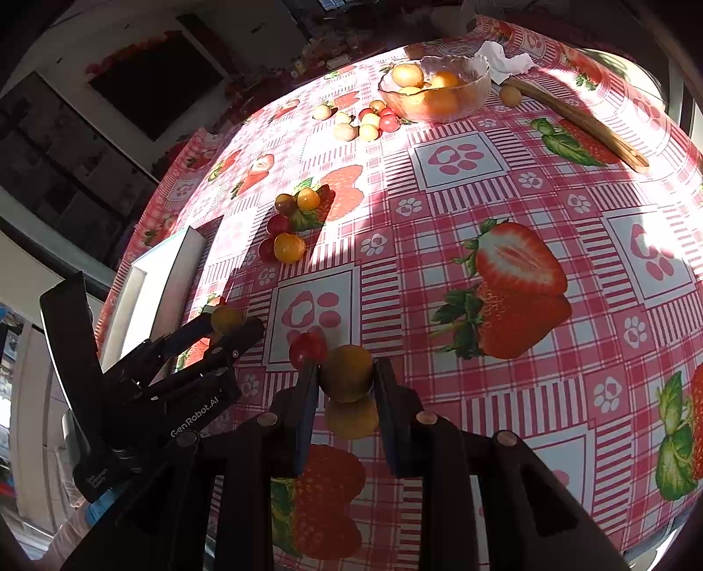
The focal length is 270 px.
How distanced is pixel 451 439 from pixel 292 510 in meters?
0.121

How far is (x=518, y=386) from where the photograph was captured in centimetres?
10.6

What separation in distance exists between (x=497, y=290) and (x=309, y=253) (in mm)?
141

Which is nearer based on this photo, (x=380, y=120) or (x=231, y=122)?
(x=380, y=120)

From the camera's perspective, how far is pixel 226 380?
128mm

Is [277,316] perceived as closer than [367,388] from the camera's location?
No

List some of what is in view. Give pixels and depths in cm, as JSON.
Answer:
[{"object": "bench", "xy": [439, 263], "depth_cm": 15.6}]

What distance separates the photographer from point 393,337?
5.86 inches

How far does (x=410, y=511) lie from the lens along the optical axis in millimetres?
100

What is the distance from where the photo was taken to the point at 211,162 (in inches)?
20.20

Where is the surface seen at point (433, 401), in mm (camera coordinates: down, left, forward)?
(51, -44, 124)

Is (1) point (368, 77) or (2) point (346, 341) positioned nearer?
(2) point (346, 341)

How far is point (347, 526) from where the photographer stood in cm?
10.8

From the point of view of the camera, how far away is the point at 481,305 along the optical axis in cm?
13.2

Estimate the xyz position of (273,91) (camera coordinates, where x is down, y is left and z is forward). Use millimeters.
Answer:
(-2677, 917, 2626)

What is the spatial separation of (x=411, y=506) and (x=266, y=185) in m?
0.342

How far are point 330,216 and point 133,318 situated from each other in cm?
36.2

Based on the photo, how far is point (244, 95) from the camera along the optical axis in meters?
2.492
